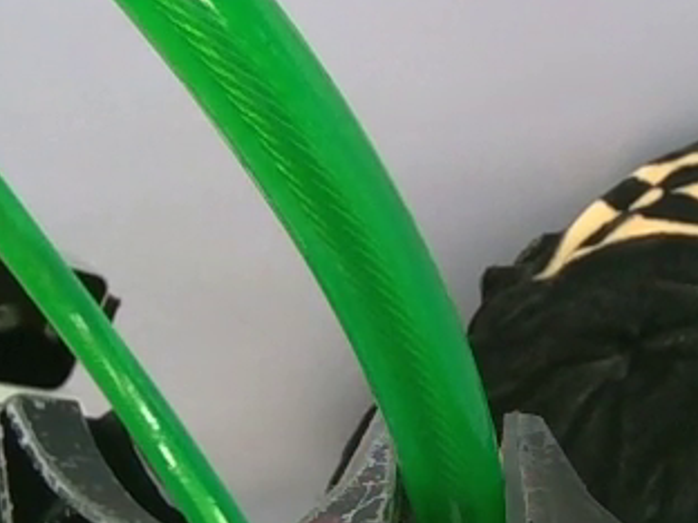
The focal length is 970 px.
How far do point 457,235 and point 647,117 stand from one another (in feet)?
0.517

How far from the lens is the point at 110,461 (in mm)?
289

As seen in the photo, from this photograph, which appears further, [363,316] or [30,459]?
[30,459]

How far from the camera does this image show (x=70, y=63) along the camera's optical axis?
55.6cm

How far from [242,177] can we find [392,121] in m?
0.099

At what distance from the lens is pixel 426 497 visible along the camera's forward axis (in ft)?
0.357

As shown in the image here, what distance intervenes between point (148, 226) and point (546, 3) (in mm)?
282

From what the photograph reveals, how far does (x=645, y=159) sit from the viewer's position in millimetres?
680

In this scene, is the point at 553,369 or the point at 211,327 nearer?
the point at 553,369

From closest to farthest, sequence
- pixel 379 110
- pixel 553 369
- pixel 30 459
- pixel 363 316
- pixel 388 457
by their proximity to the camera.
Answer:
1. pixel 363 316
2. pixel 388 457
3. pixel 30 459
4. pixel 553 369
5. pixel 379 110

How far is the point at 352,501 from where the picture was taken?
0.106 metres

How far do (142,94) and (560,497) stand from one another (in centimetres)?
50.5

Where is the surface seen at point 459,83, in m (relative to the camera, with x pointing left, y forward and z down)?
(-0.072, 0.615, -0.112)

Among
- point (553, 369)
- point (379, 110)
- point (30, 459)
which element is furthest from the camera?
point (379, 110)

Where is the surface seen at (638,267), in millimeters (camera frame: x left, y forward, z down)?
(-178, 575, 3)

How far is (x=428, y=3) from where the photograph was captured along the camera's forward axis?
58.3 cm

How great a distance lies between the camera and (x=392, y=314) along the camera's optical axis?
99 mm

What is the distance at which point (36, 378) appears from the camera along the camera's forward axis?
0.311 m

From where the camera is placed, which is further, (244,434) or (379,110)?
(244,434)

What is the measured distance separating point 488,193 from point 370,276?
577 mm

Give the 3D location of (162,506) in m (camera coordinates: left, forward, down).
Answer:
(0.053, 0.291, 0.072)

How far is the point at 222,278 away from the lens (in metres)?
0.649

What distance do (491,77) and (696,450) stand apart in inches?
10.51
